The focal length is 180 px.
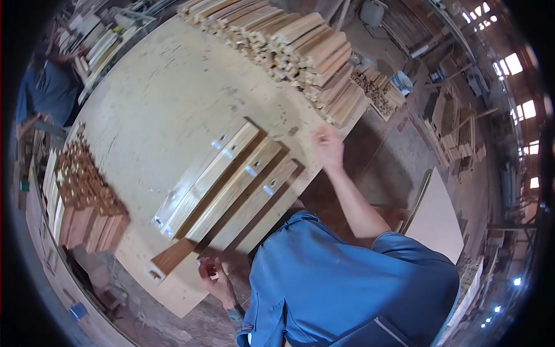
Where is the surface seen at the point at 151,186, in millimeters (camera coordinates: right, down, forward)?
(-447, 67, 490)

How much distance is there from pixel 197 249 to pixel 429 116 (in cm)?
300.3

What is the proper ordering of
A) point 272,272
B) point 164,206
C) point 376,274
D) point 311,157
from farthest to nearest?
point 311,157 > point 164,206 > point 272,272 > point 376,274

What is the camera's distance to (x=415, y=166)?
1747 mm

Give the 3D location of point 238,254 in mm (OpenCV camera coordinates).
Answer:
(-142, 289, 519)

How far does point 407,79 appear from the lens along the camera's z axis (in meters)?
1.590

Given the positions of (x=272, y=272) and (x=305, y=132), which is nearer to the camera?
(x=272, y=272)

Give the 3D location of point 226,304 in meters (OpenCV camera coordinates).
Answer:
(-0.147, 0.368, 0.350)

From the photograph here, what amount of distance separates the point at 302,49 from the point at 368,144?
1503mm

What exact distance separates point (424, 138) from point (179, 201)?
2.810 m

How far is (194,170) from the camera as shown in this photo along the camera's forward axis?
486 millimetres

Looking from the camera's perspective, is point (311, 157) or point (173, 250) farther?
point (311, 157)

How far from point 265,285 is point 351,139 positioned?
158.9 centimetres

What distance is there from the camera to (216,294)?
14.00 inches

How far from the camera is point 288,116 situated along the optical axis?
60.3cm

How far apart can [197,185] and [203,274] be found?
258 millimetres

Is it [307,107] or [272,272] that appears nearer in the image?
[272,272]

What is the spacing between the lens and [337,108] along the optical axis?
0.595 m

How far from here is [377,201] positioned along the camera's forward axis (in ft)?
5.224

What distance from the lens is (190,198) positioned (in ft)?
1.561

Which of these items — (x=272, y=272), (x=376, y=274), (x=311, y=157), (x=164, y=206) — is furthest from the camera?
(x=311, y=157)

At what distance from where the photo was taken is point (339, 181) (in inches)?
16.55

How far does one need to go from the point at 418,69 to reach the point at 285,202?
340.9 cm
